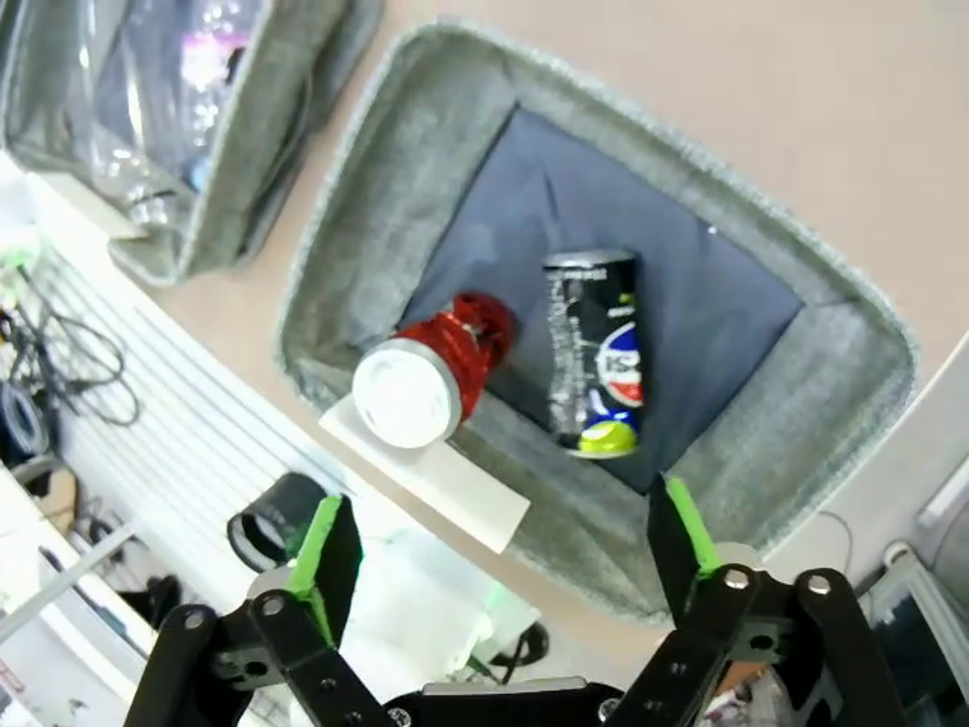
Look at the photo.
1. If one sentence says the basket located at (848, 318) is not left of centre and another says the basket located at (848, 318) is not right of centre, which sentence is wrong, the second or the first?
the second
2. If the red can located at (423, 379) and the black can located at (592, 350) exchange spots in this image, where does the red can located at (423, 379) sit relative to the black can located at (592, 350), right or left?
right
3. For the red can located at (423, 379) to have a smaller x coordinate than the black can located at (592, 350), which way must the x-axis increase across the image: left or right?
right
